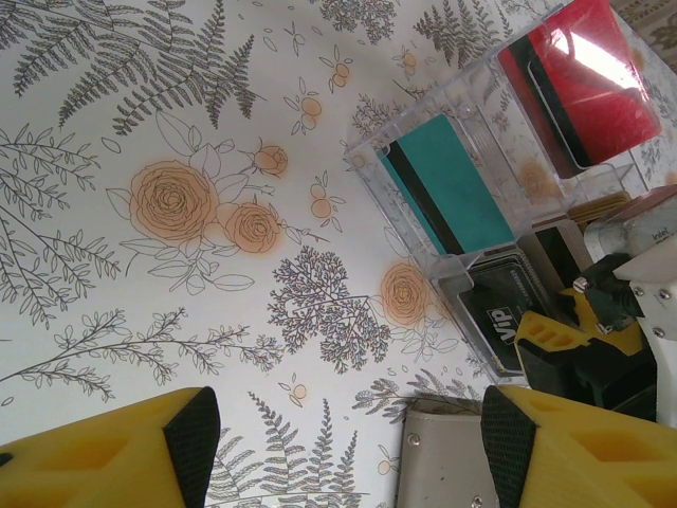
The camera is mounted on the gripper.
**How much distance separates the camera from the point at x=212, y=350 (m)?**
Roughly 0.20 m.

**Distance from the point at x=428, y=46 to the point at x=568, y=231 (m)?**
Roughly 0.17 m.

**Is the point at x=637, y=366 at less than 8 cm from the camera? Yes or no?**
No.

